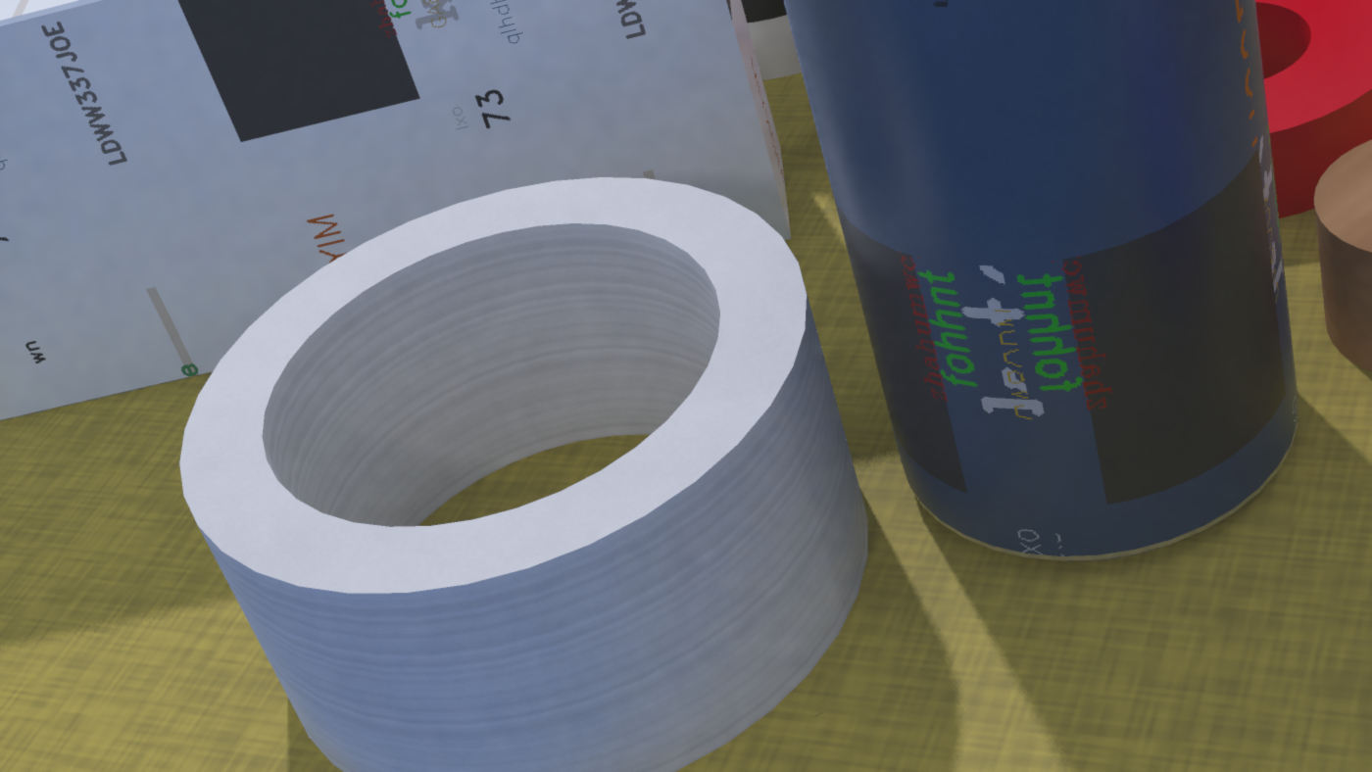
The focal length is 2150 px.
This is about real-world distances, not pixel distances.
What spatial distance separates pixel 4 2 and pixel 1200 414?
0.236 m

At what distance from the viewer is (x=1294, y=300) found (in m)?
0.381

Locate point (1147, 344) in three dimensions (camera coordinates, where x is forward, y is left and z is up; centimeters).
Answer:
(31.2, -6.7, 0.6)

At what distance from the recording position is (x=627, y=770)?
327mm

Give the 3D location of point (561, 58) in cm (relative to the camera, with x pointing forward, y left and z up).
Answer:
(40.9, 2.4, 6.2)

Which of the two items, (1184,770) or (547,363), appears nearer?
(1184,770)

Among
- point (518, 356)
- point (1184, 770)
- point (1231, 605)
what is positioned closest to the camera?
point (1184, 770)

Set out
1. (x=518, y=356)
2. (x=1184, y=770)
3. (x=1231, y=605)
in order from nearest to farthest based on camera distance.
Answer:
(x=1184, y=770), (x=1231, y=605), (x=518, y=356)

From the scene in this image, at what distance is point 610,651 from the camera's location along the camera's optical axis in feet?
1.028

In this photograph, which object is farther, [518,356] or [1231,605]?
[518,356]

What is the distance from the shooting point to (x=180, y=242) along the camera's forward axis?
431 millimetres

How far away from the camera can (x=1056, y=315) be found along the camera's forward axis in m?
0.308

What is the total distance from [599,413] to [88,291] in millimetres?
116

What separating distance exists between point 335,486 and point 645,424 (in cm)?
5.9

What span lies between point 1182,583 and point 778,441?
69 millimetres

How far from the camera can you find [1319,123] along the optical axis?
0.389 metres

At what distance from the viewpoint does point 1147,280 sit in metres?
0.306

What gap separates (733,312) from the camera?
1.105 feet

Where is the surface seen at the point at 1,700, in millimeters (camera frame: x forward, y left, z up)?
(385, 122, -56)

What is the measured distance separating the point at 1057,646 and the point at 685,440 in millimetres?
67

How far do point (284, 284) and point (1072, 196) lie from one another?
196 millimetres

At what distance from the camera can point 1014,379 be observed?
0.317 m

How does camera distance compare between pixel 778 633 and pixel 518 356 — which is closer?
pixel 778 633
